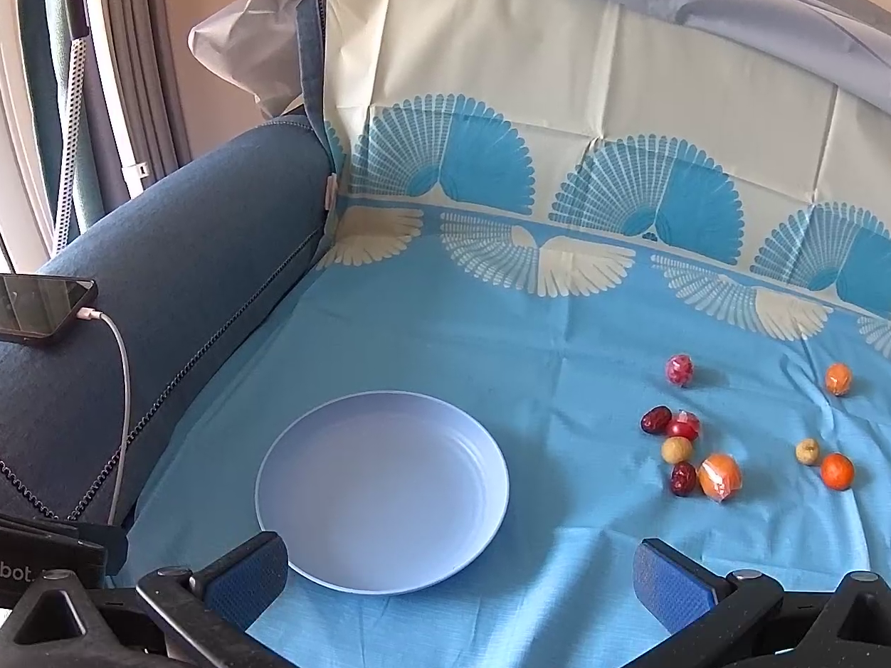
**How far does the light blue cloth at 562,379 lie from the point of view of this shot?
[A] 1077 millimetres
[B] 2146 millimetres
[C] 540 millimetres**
[C]

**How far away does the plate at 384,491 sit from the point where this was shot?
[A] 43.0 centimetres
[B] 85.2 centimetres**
[A]

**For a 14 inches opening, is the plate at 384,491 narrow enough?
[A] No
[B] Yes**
[B]

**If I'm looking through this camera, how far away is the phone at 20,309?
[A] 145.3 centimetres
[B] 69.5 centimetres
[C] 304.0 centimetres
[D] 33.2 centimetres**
[D]

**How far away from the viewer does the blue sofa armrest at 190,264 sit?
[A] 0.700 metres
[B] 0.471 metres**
[B]

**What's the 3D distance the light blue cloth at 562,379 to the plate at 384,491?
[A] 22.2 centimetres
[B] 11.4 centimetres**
[A]

